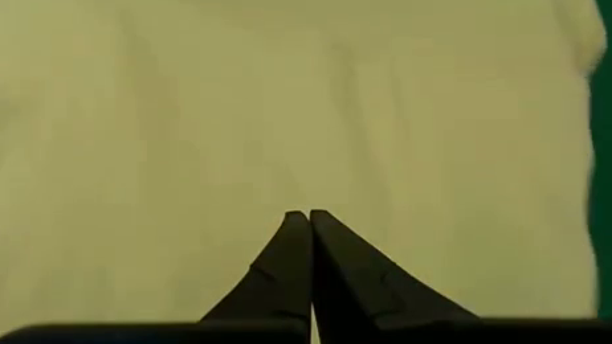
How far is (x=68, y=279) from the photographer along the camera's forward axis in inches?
6.33

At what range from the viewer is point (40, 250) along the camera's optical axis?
0.536 feet

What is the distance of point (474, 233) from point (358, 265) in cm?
12.8

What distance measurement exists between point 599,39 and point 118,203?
9.72 inches

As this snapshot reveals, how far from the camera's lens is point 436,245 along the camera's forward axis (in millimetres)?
184

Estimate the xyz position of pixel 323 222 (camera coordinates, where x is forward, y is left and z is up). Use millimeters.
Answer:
(99, -4, -12)

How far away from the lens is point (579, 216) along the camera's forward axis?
0.644 ft

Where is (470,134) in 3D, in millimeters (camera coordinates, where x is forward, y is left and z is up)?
(204, -75, 17)

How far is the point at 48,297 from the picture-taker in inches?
6.21

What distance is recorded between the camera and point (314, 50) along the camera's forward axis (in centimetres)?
21.0

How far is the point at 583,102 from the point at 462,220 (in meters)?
0.089

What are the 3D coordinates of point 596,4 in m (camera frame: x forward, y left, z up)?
(0.239, -0.152, 0.088)

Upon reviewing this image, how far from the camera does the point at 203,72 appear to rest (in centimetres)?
19.9

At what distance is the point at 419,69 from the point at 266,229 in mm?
107

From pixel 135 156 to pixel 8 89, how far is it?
70 millimetres

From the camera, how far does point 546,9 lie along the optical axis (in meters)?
0.234

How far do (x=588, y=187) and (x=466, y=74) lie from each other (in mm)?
73

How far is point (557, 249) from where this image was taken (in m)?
0.190
